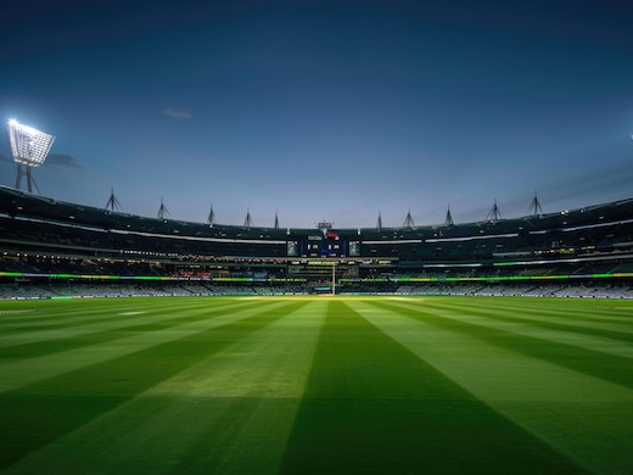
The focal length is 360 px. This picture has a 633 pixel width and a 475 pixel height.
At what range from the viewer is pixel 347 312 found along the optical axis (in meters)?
26.8

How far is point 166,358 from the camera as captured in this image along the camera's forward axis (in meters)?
9.64

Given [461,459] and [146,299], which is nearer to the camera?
[461,459]

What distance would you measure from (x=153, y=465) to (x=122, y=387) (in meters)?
3.67

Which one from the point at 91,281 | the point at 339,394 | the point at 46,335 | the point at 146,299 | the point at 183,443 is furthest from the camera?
the point at 91,281

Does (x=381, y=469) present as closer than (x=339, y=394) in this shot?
Yes

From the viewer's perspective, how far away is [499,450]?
407 centimetres

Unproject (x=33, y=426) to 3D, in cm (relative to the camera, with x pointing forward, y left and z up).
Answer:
(504, 389, -261)

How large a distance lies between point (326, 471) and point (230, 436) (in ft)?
5.14

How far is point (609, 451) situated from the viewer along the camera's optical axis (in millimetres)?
4050

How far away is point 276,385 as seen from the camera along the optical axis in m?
6.99

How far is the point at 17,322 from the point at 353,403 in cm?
2174

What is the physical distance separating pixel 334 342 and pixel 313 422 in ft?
24.0

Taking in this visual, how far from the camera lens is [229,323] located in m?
18.5

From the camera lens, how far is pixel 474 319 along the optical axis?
66.6ft

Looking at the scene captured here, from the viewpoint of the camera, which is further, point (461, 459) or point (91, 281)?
point (91, 281)

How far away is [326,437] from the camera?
4.50 meters

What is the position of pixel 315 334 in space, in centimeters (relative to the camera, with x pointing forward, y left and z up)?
(1441, 1, -391)

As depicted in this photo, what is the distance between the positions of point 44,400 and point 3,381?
2.12 m

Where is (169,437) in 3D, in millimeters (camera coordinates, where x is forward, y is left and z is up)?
(4612, 1864, -2557)

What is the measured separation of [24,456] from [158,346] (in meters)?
7.77

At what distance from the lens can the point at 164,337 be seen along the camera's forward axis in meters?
13.6

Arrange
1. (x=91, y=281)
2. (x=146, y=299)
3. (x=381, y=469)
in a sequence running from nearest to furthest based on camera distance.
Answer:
(x=381, y=469) → (x=146, y=299) → (x=91, y=281)
